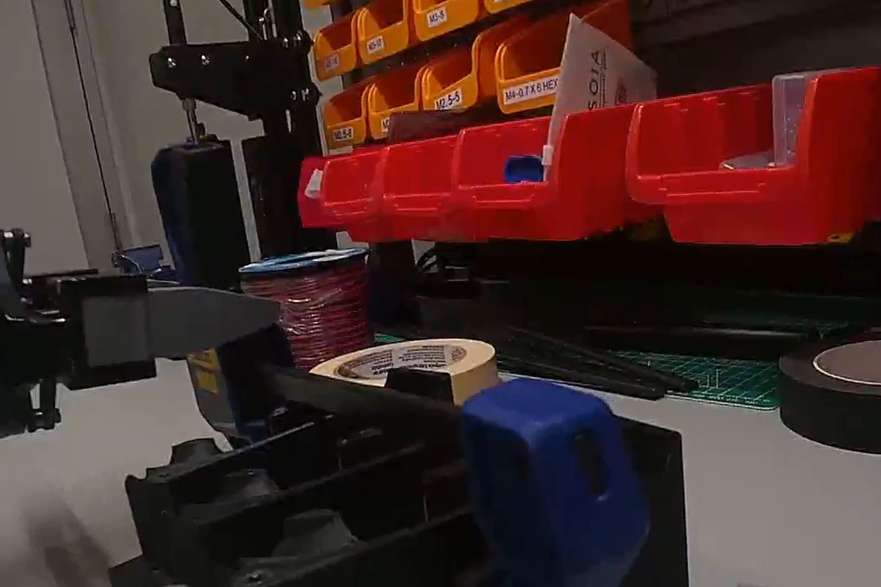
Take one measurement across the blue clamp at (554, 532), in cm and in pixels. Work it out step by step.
Physical size ≈ 3.5 cm
Endpoints: (486, 539), (649, 524)
Size in the image = √((649 − 486)² + (539 − 524)²) = 164 px
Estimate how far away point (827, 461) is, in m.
0.326
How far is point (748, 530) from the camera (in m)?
0.281
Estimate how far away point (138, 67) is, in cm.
192.0
